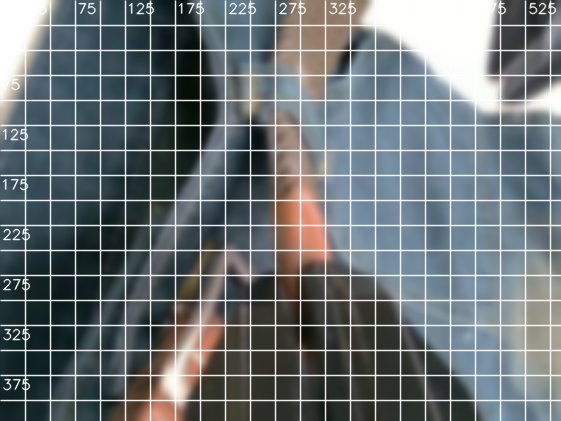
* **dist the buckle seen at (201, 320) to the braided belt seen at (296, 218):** 3.6 centimetres
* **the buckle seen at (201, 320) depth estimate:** 11.6 centimetres
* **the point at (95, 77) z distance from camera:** 15.2 centimetres
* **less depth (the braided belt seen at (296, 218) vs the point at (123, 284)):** the braided belt seen at (296, 218)
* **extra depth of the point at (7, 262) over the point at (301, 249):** 2.7 centimetres
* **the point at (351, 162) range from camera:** 23.0 centimetres
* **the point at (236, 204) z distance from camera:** 14.2 centimetres
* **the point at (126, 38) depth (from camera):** 16.1 centimetres
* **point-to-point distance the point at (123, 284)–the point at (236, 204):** 3.7 centimetres
